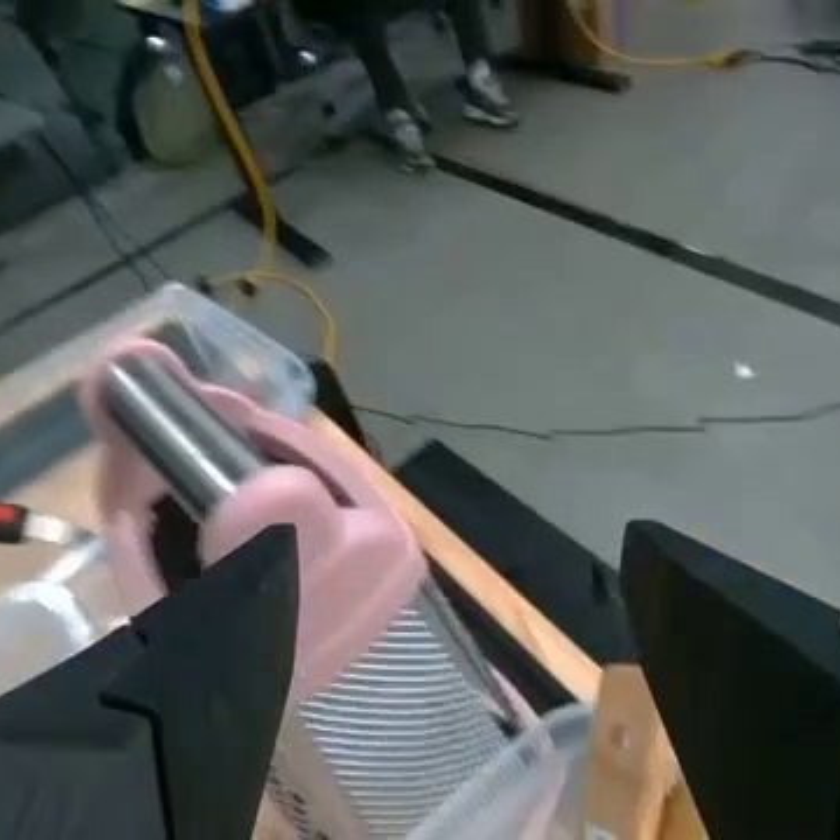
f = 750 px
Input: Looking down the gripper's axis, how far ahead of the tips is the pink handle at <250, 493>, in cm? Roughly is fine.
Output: It's 7 cm.
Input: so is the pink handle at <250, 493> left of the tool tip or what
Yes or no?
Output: Yes
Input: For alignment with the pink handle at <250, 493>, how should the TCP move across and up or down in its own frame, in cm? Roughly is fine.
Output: You'd move 5 cm left and 3 cm down.
